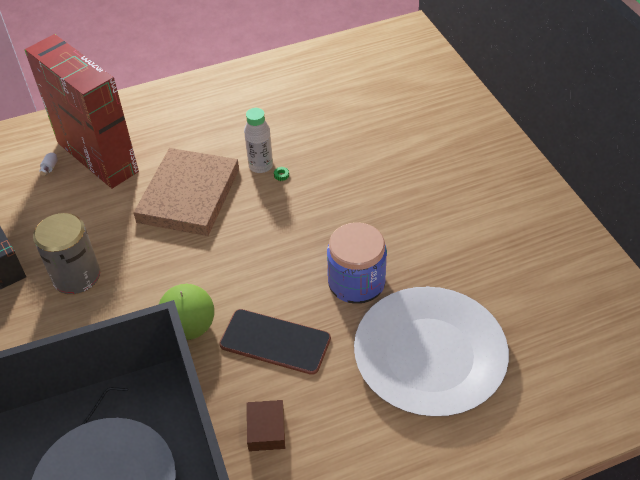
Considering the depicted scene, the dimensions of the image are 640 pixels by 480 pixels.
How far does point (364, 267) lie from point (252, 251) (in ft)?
0.717

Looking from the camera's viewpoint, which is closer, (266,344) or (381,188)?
(266,344)

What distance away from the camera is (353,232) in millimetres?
1218

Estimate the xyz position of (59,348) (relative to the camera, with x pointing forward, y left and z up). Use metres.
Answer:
(1.090, 0.338, -0.141)

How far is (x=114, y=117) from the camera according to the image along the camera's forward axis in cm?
133.9

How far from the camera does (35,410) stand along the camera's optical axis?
114.6 centimetres

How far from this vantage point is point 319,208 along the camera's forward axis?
1381 mm

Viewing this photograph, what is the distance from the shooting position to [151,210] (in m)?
1.353

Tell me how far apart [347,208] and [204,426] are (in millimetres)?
506

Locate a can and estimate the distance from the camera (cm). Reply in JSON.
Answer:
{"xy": [67, 253], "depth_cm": 120.6}

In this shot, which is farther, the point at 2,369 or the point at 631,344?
the point at 631,344

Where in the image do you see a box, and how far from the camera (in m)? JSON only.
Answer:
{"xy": [187, 191], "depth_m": 1.379}

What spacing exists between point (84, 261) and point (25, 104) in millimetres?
1253

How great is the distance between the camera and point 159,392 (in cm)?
115.9

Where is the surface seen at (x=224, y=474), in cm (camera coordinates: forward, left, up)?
(95.2, 10.8, -26.6)

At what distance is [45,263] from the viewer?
1231 millimetres

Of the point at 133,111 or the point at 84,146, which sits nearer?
the point at 84,146

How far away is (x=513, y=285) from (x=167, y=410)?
0.539 metres

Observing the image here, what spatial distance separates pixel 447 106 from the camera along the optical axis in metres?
1.538
